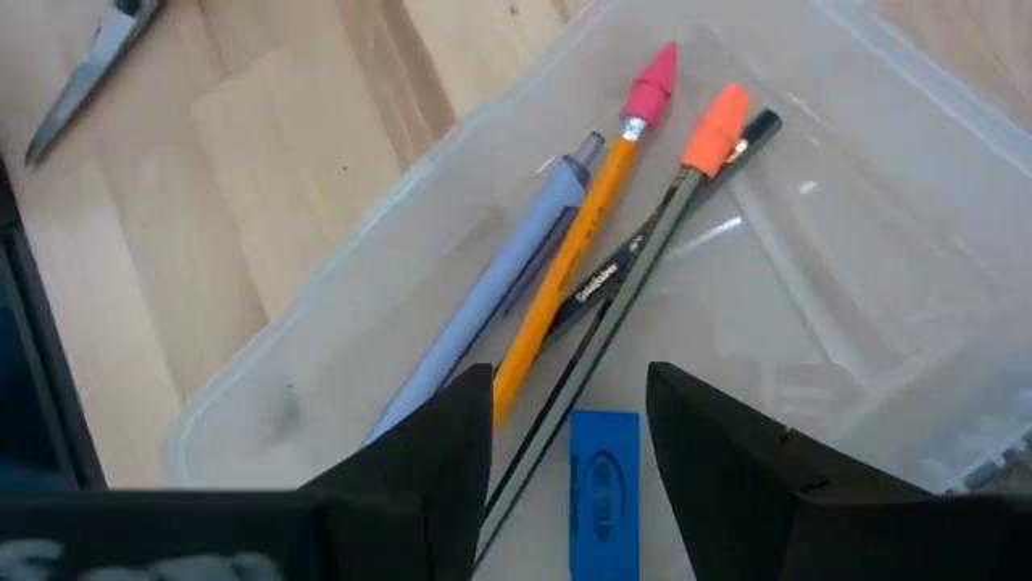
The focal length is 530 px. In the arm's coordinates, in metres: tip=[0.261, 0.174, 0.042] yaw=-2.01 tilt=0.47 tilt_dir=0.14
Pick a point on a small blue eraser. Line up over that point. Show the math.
Small blue eraser: at (602, 488)
Going straight down, the gripper lands at: (594, 361)
Gap right in the picture: about 0.003 m
Gap up in the picture: about -0.034 m
Picture right, in the arm's axes = (cos(yaw), sin(yaw)) = (cos(-2.01), sin(-2.01)) = (-0.425, -0.905)
Picture up, in the arm's axes = (-sin(yaw), cos(yaw)) = (0.905, -0.425)
Move = gap right * picture right + gap up * picture up = 0.003 * (-0.425, -0.905) + (-0.034) * (0.905, -0.425) = (-0.032, 0.012) m
Goal = tip + move = (0.261, 0.174) + (-0.032, 0.012) = (0.229, 0.186) m
Distance to move = sqrt((-0.032)^2 + 0.012^2) = 0.034 m
Already lined up (within 0.02 m)? 0.034 >= 0.02, so no
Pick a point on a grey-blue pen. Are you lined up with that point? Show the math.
Grey-blue pen: at (482, 315)
Going straight down, the gripper lands at: (594, 361)
Gap right in the picture: about -0.033 m
Gap up in the picture: about 0.013 m
Picture right, in the arm's axes = (cos(yaw), sin(yaw)) = (cos(-2.01), sin(-2.01)) = (-0.425, -0.905)
Picture up, in the arm's axes = (-sin(yaw), cos(yaw)) = (0.905, -0.425)
Move = gap right * picture right + gap up * picture up = -0.033 * (-0.425, -0.905) + 0.013 * (0.905, -0.425) = (0.026, 0.024) m
Goal = tip + move = (0.261, 0.174) + (0.026, 0.024) = (0.287, 0.198) m
Distance to move = sqrt(0.026^2 + 0.024^2) = 0.035 m
Lined up (within 0.02 m)? 0.035 >= 0.02, so no
